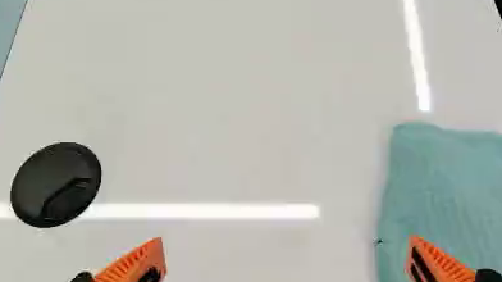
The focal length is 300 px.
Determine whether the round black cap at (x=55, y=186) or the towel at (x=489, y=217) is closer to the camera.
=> The towel
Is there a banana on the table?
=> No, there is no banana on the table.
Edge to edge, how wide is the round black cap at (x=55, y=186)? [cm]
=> 9.2 cm
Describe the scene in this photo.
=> A pale, glossy tabletop holds a round black lid-like object on the left and a teal cloth on the right. Bright strips of reflected light cross the surface. Orange and black gripper fingers show at the bottom edge.
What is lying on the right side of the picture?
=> A teal cloth
